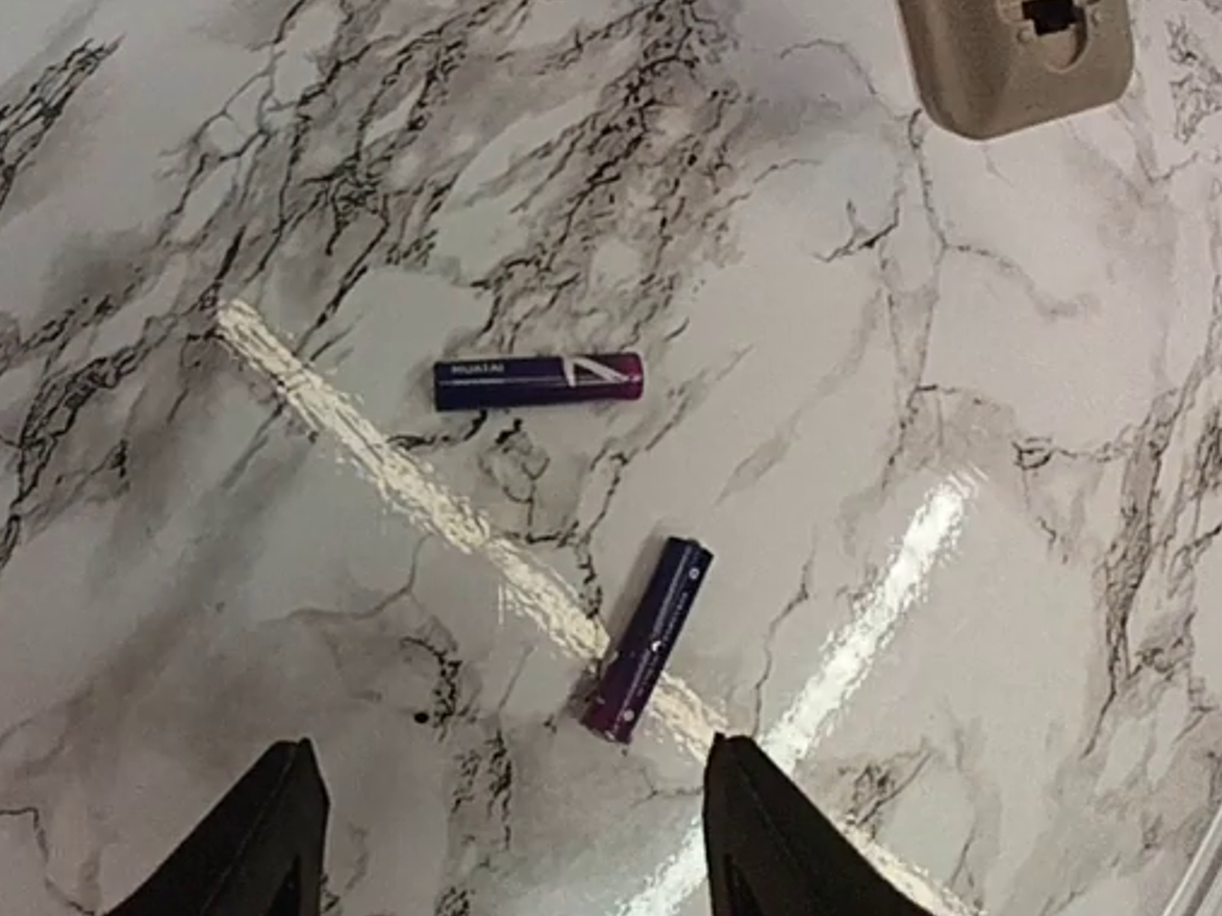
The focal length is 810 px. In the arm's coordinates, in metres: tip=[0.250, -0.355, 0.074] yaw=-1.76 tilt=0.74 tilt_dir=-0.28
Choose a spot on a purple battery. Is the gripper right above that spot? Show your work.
Purple battery: pixel (630, 673)
Going straight down, the gripper lands at: (490, 722)
Gap right in the picture ≈ 0.027 m
Gap up in the picture ≈ 0.009 m
Picture right, in the arm's axes = (cos(yaw), sin(yaw)) = (cos(-1.76), sin(-1.76)) = (-0.188, -0.982)
Picture up, in the arm's axes = (-sin(yaw), cos(yaw)) = (0.982, -0.188)
Move = gap right × picture right + gap up × picture up = 0.027 × (-0.188, -0.982) + 0.009 × (0.982, -0.188) = (0.004, -0.028) m
Target = tip + move = (0.250, -0.355) + (0.004, -0.028) = (0.254, -0.383) m
Distance to move = √(0.004² + (-0.028)²) = 0.028 m
Lined up (within 0.02 m)? 0.028 ≥ 0.02, so no
